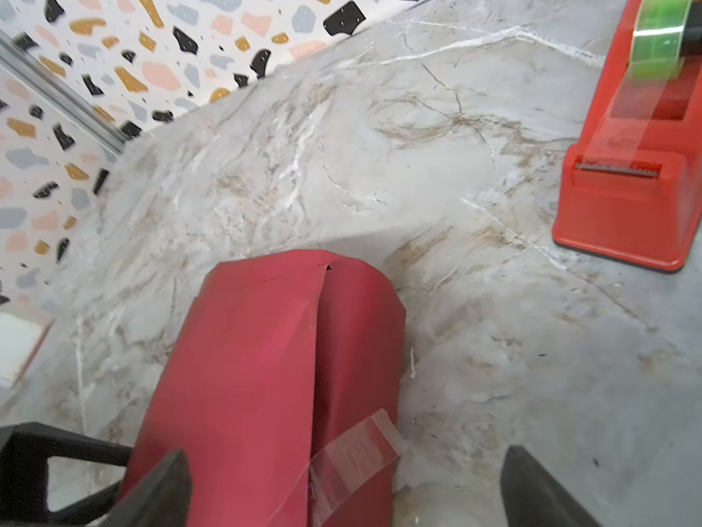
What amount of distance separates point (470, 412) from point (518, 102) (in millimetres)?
223

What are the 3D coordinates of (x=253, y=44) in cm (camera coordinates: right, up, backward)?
(-14.6, 30.9, -56.7)

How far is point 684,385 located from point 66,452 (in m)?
0.322

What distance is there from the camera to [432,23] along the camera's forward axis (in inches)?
16.15

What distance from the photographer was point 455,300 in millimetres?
251

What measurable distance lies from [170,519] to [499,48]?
0.385 metres

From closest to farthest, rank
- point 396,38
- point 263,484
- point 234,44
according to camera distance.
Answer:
point 263,484
point 396,38
point 234,44

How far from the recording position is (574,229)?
0.696 feet

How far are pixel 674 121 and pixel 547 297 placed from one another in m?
0.099

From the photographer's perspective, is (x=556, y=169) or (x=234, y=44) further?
(x=234, y=44)

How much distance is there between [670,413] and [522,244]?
0.107m

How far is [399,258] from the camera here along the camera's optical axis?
0.945ft

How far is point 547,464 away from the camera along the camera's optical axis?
0.620 feet

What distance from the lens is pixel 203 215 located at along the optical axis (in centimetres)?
46.0

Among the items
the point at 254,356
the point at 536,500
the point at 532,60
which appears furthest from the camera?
the point at 532,60

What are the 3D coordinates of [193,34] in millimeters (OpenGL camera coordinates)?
(-237, 324, -566)

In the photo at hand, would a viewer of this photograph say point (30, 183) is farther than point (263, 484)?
Yes

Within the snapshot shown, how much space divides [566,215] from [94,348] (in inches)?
19.09

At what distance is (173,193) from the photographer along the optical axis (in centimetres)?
52.8

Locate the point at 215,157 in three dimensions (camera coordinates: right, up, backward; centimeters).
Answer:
(-18.3, 13.5, -51.6)

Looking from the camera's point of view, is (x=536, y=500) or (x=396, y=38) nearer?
(x=536, y=500)

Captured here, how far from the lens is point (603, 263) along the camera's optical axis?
0.217m

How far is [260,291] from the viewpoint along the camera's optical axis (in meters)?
0.216
